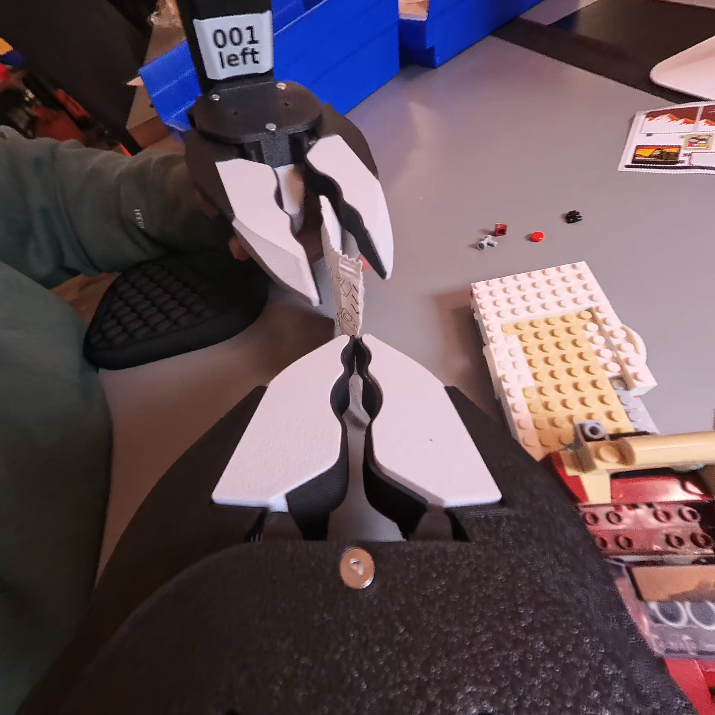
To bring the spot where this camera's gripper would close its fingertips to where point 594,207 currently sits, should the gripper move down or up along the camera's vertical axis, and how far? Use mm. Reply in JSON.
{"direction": "up", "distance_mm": 103}

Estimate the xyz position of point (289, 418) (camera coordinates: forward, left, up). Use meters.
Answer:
(0.084, 0.019, -0.017)

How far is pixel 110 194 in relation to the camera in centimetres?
28.5

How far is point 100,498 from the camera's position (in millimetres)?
203

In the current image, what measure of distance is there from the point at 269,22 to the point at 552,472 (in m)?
0.252

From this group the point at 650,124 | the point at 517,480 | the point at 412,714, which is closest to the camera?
the point at 412,714

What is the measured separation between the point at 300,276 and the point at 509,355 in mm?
118

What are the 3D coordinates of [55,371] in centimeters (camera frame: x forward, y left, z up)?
(22.3, 22.5, -1.0)

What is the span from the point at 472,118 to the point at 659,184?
190 millimetres

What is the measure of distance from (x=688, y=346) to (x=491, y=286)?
0.346 ft

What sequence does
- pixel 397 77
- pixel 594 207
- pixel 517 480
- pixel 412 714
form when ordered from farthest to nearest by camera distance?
pixel 397 77
pixel 594 207
pixel 517 480
pixel 412 714

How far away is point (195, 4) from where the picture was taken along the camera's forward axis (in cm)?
13.9

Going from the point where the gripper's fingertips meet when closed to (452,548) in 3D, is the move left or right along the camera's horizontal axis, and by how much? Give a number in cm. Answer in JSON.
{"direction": "right", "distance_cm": 1.7}

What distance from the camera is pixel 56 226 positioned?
29.4 centimetres

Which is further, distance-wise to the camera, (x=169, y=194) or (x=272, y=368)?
(x=169, y=194)

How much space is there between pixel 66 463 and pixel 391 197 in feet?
1.087

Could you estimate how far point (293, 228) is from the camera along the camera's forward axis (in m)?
0.145

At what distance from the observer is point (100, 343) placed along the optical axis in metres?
0.266

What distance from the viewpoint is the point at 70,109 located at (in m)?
3.197

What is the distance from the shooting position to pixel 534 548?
0.183ft

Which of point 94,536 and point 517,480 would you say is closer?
point 517,480

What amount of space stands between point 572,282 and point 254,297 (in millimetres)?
227

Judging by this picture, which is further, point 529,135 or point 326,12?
point 326,12

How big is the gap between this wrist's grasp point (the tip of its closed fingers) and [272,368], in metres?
0.107

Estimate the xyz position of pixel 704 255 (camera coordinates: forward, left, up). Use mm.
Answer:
(184, -212, 63)

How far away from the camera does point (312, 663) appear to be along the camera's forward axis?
0.040 metres

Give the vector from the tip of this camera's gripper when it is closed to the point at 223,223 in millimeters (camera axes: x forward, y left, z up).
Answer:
(130, 121, 114)
